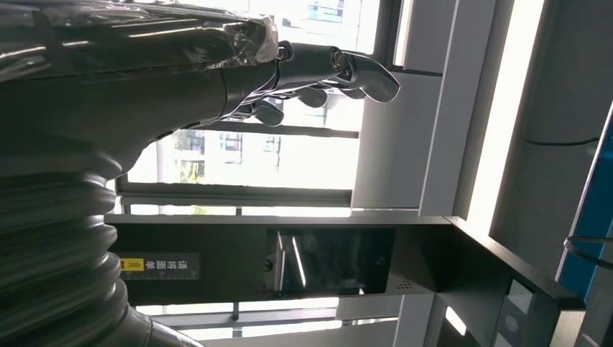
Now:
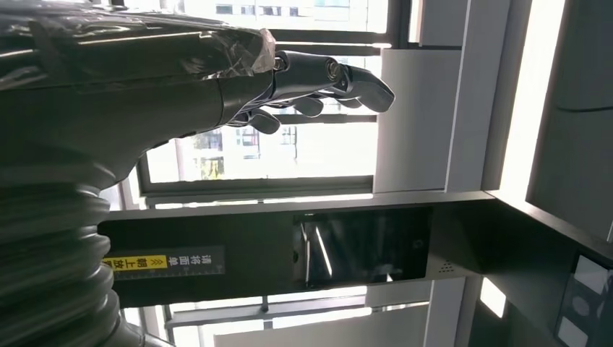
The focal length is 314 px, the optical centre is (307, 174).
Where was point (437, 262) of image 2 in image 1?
[397, 278]
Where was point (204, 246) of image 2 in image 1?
[182, 253]
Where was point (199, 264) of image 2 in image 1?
[175, 269]
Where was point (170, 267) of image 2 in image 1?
[146, 270]
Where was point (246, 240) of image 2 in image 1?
[222, 249]
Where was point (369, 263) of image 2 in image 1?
[335, 277]
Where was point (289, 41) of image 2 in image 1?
hidden
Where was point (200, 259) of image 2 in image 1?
[176, 264]
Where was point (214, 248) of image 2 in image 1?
[190, 254]
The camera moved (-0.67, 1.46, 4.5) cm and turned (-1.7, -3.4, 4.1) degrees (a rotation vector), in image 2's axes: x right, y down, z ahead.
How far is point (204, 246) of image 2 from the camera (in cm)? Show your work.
Same point in image 1: (182, 253)
Lens distortion: small
Corrected for the turn = (182, 253) rotated by (1.7, 3.4, -4.1) degrees = (209, 249)
Shift in x = 209 - 204 = 5 px, too small to triangulate
Depth ≈ 48.1 cm
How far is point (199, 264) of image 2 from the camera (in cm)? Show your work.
Same point in image 1: (175, 269)
Lens distortion: small
Corrected for the turn = (175, 269) rotated by (1.7, 3.4, -4.1) degrees = (204, 265)
Shift in x = 204 - 199 = 5 px, too small to triangulate
Depth ≈ 48.8 cm
